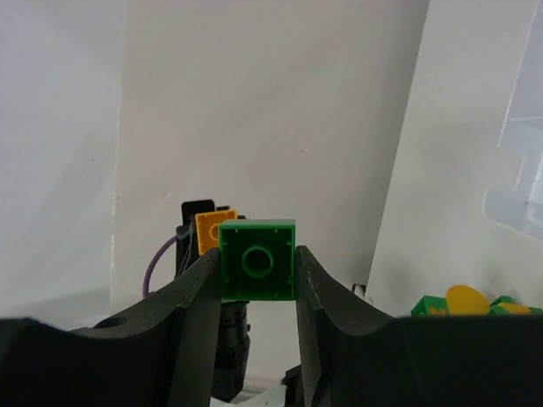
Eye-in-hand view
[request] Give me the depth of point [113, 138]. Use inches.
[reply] It's about 29.3 inches away.
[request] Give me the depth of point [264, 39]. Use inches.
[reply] It's about 25.9 inches away.
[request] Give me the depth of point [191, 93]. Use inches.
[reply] It's about 26.8 inches away.
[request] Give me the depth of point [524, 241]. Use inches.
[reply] It's about 11.0 inches away.
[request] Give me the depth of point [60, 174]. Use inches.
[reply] It's about 30.1 inches away.
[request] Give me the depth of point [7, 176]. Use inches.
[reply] It's about 30.2 inches away.
